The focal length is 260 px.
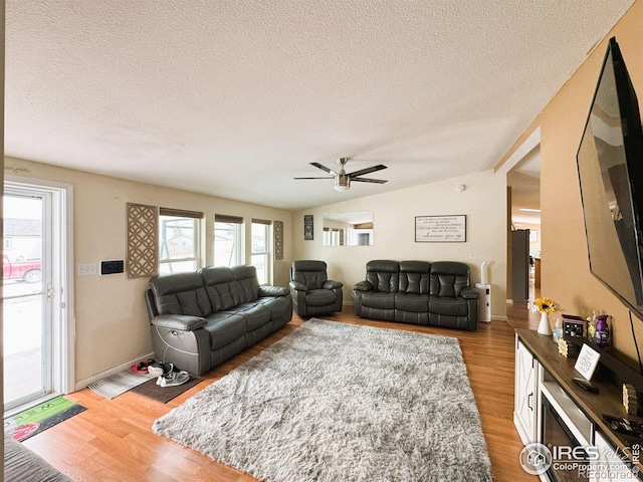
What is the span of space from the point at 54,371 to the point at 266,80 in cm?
322

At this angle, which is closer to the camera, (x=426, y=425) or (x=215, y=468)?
(x=215, y=468)

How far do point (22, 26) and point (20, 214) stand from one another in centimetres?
211

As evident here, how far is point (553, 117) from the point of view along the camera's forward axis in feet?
6.76

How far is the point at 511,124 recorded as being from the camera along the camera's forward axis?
8.16ft

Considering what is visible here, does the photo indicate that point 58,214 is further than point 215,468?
Yes

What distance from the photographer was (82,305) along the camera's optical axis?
2.54m

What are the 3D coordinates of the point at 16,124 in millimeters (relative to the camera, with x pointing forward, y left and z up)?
(1610, 1895, 727)

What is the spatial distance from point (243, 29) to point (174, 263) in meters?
3.30

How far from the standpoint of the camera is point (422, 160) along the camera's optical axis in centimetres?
339

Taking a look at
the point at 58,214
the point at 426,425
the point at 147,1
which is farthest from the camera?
the point at 58,214

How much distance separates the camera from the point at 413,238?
16.7 ft

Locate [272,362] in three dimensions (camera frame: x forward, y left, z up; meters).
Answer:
(2.93, 0.55, -1.37)

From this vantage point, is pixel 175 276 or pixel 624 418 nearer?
pixel 624 418

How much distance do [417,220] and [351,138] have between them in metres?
3.14

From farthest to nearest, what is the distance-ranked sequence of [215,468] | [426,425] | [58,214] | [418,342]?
[418,342]
[58,214]
[426,425]
[215,468]

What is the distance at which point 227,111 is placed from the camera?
1744 millimetres

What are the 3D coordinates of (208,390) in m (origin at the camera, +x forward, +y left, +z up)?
(2.40, 1.05, -1.38)

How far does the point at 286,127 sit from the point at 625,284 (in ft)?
6.84

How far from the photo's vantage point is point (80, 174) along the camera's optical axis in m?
2.53

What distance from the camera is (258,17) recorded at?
42.1 inches

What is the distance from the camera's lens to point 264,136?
217 centimetres

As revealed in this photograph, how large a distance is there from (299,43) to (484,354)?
3.64m
